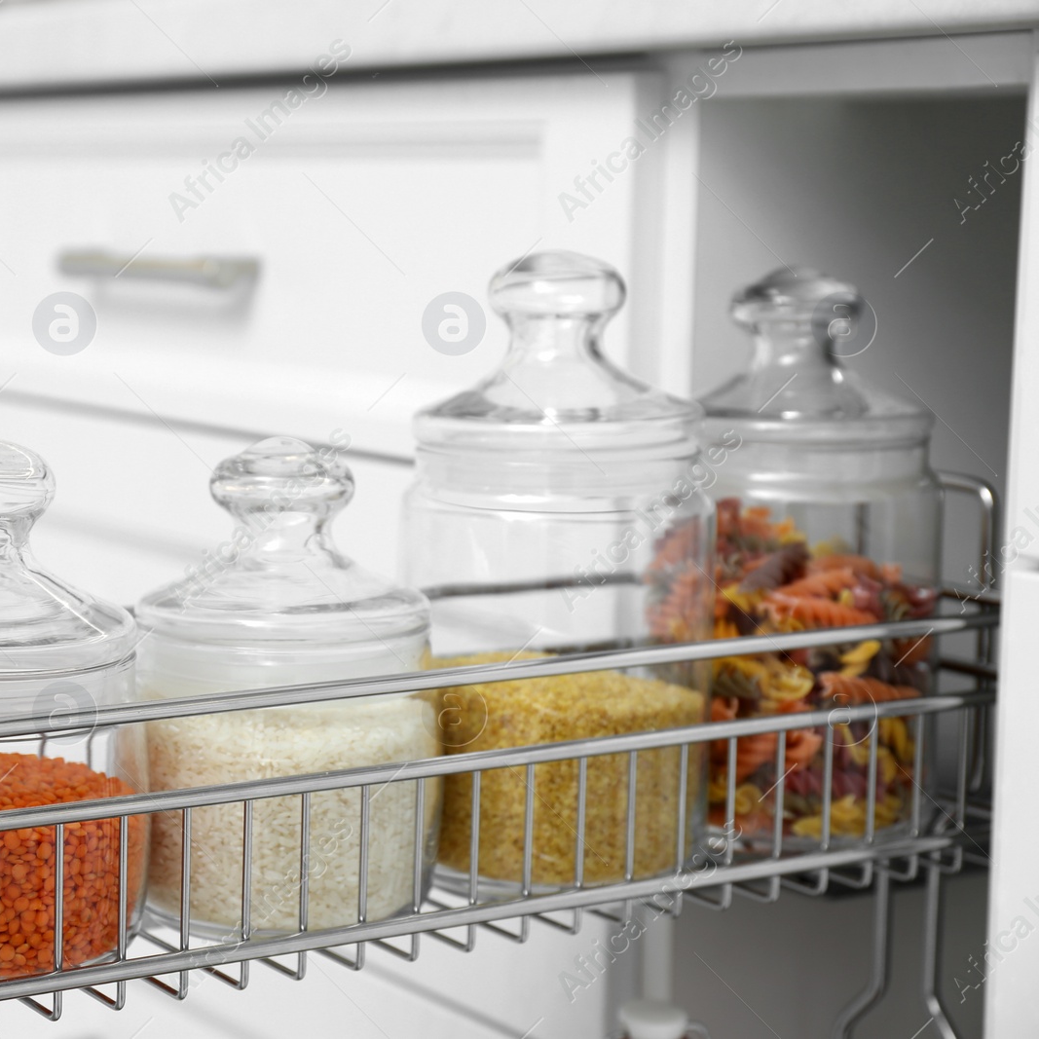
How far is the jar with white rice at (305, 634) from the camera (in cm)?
148.3
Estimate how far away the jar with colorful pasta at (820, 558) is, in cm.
163.8
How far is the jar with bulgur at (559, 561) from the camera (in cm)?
157.8
